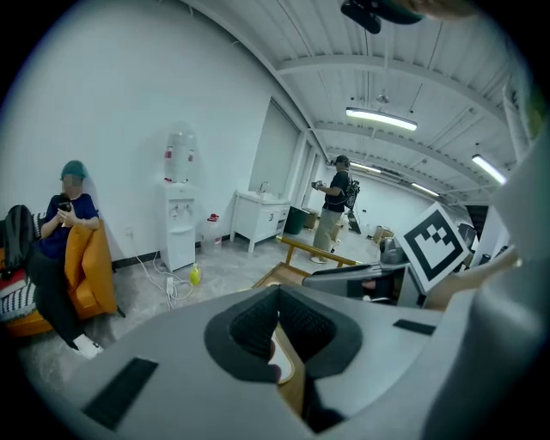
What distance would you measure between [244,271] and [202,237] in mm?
670

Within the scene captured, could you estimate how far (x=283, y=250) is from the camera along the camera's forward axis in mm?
2164

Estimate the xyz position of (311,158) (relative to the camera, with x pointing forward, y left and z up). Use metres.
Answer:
(3.935, -1.259, 2.012)

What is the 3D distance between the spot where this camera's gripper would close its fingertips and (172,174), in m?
1.270

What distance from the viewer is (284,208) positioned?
91.37 inches

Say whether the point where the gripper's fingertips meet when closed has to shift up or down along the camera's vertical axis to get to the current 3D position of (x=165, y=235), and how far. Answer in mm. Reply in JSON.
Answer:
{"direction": "down", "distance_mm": 85}

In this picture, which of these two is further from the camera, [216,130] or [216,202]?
[216,202]

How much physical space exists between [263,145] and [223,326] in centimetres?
244.5

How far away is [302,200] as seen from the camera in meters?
4.531

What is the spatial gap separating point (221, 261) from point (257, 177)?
59.90 inches

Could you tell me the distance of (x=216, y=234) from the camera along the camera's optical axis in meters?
1.521

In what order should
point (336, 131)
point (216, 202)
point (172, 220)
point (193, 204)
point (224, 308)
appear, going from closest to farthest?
point (224, 308) → point (172, 220) → point (193, 204) → point (216, 202) → point (336, 131)

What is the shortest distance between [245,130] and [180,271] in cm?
193.2

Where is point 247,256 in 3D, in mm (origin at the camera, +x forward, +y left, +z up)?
(1741, 352, -515)

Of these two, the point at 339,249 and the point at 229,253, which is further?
the point at 339,249

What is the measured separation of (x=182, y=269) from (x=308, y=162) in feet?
14.052

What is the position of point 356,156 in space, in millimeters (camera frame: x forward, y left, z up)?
(3740, -2843, 2155)

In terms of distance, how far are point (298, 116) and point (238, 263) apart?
3.219 metres

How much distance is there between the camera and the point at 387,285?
10.0cm

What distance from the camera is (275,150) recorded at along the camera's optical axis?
243.4 centimetres

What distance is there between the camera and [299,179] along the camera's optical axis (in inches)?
154.20

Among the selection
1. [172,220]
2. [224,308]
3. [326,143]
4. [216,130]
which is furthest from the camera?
[326,143]

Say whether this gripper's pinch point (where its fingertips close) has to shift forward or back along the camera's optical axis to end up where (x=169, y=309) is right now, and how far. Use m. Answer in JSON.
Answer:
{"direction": "forward", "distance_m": 0.598}

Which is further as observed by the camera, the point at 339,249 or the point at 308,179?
the point at 308,179

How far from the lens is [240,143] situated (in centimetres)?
159.3

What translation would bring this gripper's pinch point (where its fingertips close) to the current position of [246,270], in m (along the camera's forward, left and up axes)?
(1.346, 0.328, -0.549)

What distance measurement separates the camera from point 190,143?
917 millimetres
